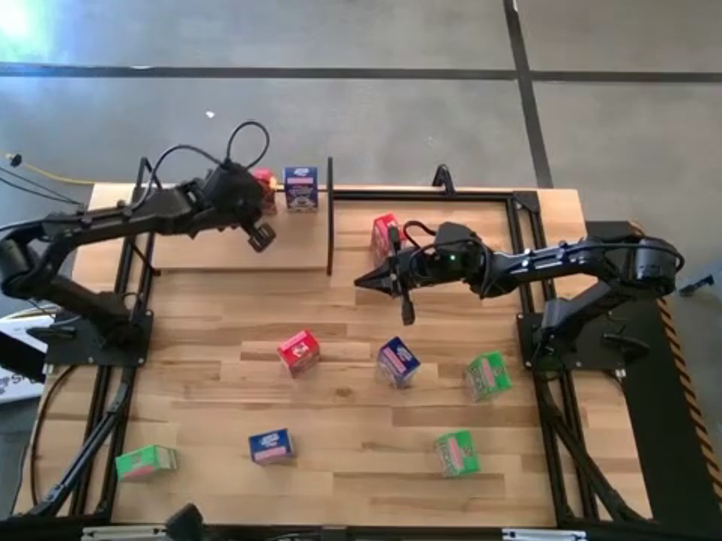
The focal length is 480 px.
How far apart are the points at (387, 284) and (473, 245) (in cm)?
16.9
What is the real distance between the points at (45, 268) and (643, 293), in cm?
85.6
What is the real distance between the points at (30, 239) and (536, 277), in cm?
79.9
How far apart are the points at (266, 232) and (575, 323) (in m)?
0.600
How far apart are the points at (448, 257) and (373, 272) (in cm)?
14.7
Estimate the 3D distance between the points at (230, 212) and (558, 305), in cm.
64.3
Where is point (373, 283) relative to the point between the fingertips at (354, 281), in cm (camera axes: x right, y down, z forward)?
3.5, 0.2, -1.7
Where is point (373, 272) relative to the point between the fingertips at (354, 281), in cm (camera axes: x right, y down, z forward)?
3.6, -1.7, -1.2
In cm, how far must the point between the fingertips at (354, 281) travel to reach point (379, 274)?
5.0
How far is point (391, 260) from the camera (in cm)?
89.1
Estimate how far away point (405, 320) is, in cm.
85.2
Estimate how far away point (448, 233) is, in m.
0.810
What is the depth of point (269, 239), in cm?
93.3
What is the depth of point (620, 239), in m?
0.711
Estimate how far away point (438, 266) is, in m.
0.868
